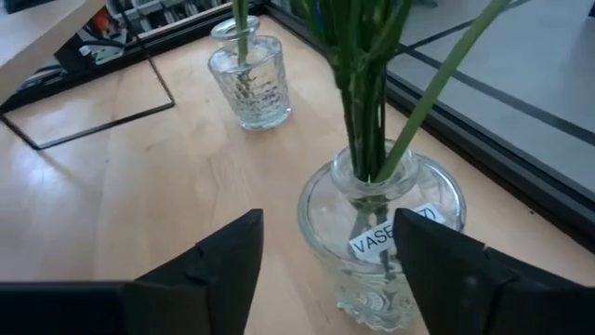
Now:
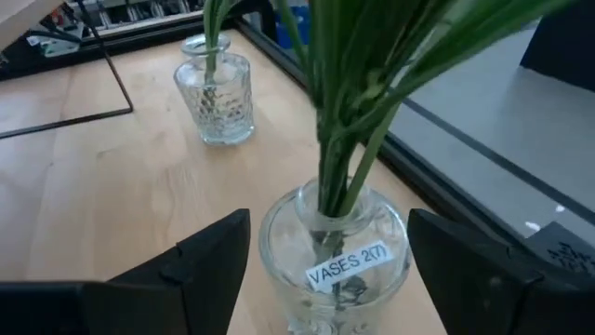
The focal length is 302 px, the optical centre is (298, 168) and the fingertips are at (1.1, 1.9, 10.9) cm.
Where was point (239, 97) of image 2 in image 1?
[273, 78]
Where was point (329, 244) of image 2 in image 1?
[371, 210]
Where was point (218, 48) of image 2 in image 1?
[249, 30]
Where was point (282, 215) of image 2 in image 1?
[319, 187]
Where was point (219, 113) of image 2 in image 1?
[255, 96]
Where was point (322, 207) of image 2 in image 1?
[357, 169]
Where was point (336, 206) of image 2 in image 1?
[375, 171]
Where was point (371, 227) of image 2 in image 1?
[416, 190]
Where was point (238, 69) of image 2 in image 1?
[270, 49]
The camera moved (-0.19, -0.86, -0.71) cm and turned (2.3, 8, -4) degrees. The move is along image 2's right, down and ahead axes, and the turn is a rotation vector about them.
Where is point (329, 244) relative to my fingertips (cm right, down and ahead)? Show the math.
In image 1: (371, 210)
Lens distortion: small
Corrected for the turn = (371, 210) rotated by (-2.3, -8, 4) degrees = (324, 225)
Disparity in y = 225 - 244 = -19 px
Pixels from centre = 225 - 168 = 57 px
Depth = (focal length · move down - pixels from centre · move ahead) / disparity = (302 · (-0.86) - 57 · (-0.71)) / (-19) = (-259.72 - (-40.47)) / (-19) = -219.25 / (-19) = 11.5 cm
Right of the camera = (x - centre x) · depth / focal length = (329 - 298) · 11.5 / 302 = 1.2 cm
Down from the camera = (y - centre y) · depth / focal length = (244 - 168) · 11.5 / 302 = 2.9 cm
From the fingertips = (right, down, depth) - fingertips = (1.2, 2.9, 11.5) - (1.1, 1.9, 10.9) = (0.1, 1.0, 0.6) cm
Would the fingertips close on that exact spot? maybe
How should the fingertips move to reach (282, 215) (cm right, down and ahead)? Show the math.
In image 1: (319, 187)
Lens distortion: small
Corrected for the turn = (319, 187) rotated by (-2.3, -8, 4) degrees = (275, 199)
Disparity in y = 199 - 215 = -16 px
Pixels from centre = 199 - 168 = 31 px
Depth = (focal length · move down - pixels from centre · move ahead) / disparity = (302 · (-0.86) - 31 · (-0.71)) / (-16) = (-259.72 - (-22.01)) / (-16) = -237.71 / (-16) = 14.9 cm
Right of the camera = (x - centre x) · depth / focal length = (282 - 298) · 14.9 / 302 = -0.8 cm
Down from the camera = (y - centre y) · depth / focal length = (215 - 168) · 14.9 / 302 = 2.3 cm
From the fingertips = (right, down, depth) - fingertips = (-0.8, 2.3, 14.9) - (1.1, 1.9, 10.9) = (-1.9, 0.4, 4.0) cm
Would the fingertips close on that exact spot? no
